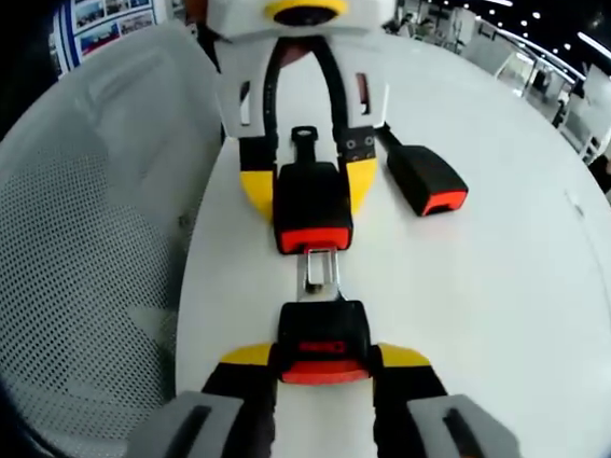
Prompt: Between the spot at pixel (306, 109) and the spot at pixel (408, 309), which is at greater depth?
Response: the spot at pixel (306, 109)

Prompt: How far from the camera would you say the spot at pixel (321, 333) is?
Response: about 11.0 cm

Prompt: Looking at this photo, would you say the spot at pixel (411, 360) is nearer to the camera than the spot at pixel (355, 245)? Return a boolean.
Response: true

Prompt: Estimate depth: the spot at pixel (392, 269).
Response: about 15.0 cm

